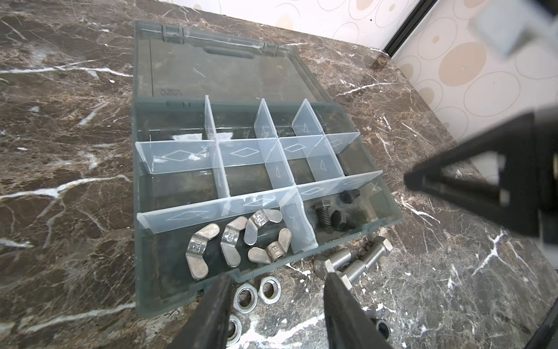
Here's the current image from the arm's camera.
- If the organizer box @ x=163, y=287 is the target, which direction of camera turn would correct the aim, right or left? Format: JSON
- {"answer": "left"}
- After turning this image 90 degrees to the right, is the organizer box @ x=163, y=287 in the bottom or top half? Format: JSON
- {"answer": "top"}
